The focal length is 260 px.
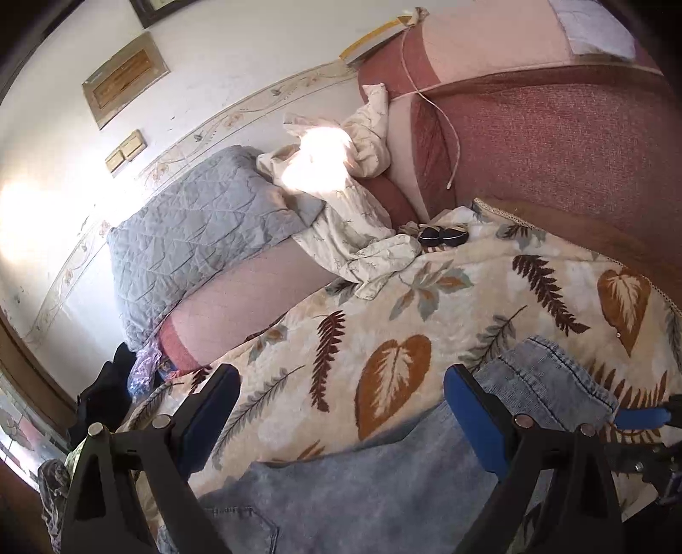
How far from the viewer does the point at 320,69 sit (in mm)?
669

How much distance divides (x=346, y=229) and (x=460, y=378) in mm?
537

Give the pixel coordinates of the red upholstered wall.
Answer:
(553, 162)

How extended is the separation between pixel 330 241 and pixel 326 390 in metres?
0.342

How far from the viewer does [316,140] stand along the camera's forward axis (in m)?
0.561

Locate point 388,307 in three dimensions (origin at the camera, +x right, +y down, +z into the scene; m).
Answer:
(0.090, 0.027, 0.478)

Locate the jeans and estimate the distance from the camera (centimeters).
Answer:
(383, 482), 22.4 centimeters

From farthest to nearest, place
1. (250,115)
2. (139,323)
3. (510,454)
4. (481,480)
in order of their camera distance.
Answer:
(250,115), (139,323), (481,480), (510,454)

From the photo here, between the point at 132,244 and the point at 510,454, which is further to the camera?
the point at 132,244

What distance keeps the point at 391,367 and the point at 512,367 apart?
0.184m

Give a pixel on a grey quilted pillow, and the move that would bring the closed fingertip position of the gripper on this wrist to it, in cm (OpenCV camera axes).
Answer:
(200, 239), offset (-32.5, -16.2, 41.1)

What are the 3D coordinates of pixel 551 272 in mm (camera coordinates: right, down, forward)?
(345, -35, 320)

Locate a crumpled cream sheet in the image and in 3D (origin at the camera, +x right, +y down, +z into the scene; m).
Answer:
[353, 230], at (0.033, -0.145, 0.594)

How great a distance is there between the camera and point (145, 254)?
554 millimetres

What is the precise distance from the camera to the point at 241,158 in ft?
1.991

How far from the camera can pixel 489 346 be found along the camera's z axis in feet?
1.022

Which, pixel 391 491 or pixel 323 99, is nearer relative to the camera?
pixel 391 491

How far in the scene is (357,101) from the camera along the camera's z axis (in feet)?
2.477

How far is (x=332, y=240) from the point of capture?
59.9 centimetres

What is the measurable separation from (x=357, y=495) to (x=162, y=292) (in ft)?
2.007

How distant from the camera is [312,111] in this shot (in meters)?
0.728
